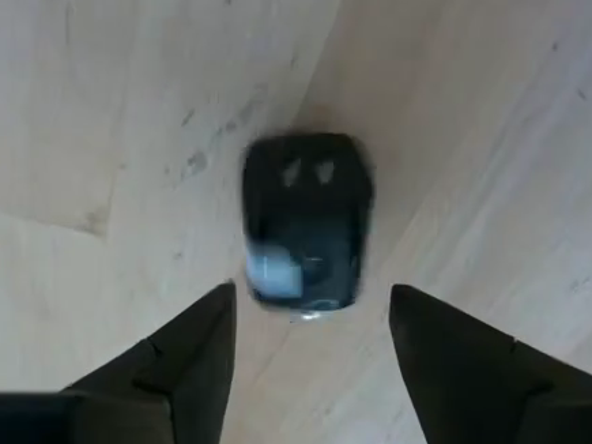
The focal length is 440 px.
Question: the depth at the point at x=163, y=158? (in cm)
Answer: 13.3 cm

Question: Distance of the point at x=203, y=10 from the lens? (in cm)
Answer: 10.8 cm

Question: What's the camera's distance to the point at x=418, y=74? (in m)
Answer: 0.119 m

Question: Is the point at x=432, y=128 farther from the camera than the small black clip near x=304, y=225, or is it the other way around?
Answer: the point at x=432, y=128

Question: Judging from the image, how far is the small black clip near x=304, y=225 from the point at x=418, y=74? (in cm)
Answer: 5.1 cm

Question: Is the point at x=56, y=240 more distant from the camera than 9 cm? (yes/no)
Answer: yes

